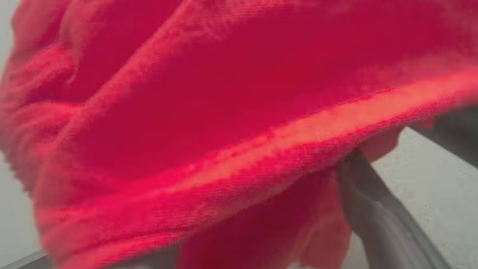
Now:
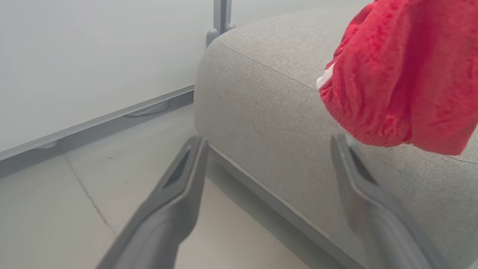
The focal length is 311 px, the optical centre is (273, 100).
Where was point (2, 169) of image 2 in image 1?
out of view
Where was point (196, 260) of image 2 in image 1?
out of view
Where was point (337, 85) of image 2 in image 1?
moved
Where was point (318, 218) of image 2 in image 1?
out of view
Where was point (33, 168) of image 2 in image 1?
out of view
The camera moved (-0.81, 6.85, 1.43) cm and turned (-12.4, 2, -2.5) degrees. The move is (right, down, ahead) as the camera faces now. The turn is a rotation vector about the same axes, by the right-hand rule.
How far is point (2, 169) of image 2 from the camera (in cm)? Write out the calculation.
Same point in image 1: out of view, so can't triangulate
Depth ≈ 66.0 cm
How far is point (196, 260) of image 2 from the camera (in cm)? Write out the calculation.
Same point in image 1: out of view, so can't triangulate
Depth ≈ 54.3 cm
